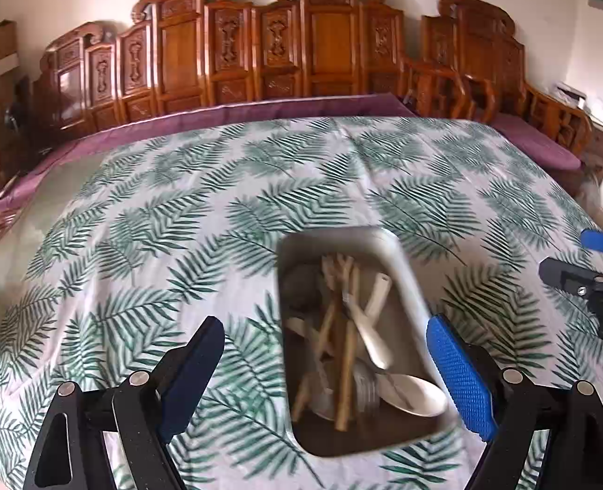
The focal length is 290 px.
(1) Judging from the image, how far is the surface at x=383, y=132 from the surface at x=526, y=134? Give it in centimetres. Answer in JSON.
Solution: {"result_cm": 91.7}
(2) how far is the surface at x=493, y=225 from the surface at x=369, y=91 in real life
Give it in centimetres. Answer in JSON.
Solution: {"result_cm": 108.9}
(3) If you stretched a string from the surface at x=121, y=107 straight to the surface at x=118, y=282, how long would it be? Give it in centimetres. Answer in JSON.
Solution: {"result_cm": 129.9}
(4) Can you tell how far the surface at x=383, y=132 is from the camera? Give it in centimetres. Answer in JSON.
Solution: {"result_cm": 60.8}
